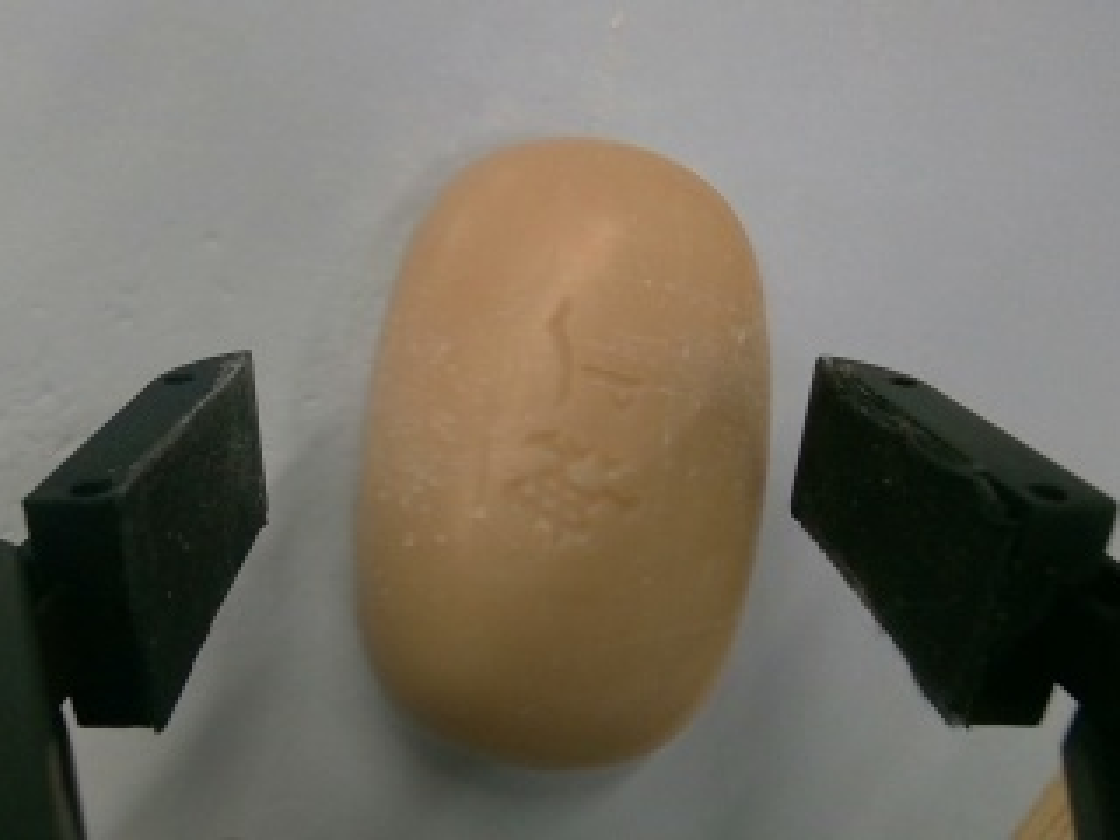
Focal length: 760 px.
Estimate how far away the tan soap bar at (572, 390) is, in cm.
11.0
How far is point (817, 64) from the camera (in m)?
0.141
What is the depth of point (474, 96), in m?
0.136
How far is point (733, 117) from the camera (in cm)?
13.8
